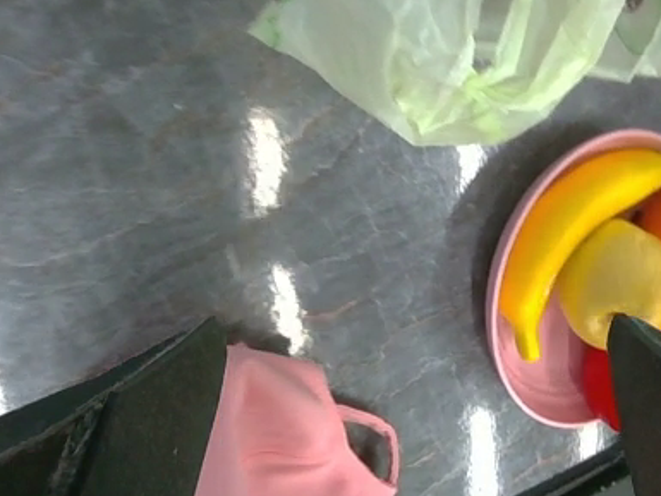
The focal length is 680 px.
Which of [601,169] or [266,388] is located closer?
[266,388]

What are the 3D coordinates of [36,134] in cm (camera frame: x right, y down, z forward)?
(-11.7, -4.5, 28.6)

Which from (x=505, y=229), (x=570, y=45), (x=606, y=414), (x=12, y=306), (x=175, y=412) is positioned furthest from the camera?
(x=606, y=414)

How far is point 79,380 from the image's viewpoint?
0.318 meters

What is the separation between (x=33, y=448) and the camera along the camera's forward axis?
0.085m

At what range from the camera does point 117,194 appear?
1.000 feet

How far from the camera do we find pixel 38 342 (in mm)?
307

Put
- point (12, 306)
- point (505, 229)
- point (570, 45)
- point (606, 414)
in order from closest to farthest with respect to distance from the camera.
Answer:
1. point (570, 45)
2. point (12, 306)
3. point (505, 229)
4. point (606, 414)

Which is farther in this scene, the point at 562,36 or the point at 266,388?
the point at 266,388

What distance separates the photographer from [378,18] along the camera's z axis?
0.228 m

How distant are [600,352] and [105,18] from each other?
1.121ft

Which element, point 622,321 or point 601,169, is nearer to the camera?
point 622,321

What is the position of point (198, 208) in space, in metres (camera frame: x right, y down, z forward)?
(-0.060, -0.018, 0.321)

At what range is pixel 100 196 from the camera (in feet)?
0.991

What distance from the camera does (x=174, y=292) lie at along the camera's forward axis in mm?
326

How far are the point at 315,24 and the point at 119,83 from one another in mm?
98

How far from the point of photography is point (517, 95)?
0.876 feet

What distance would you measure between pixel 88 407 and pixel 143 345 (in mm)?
236

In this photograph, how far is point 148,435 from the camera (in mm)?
113

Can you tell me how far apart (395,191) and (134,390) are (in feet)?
0.880

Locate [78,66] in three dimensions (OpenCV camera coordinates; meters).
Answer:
(-0.101, -0.074, 0.286)

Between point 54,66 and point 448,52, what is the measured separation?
0.159m

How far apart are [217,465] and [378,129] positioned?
0.181m
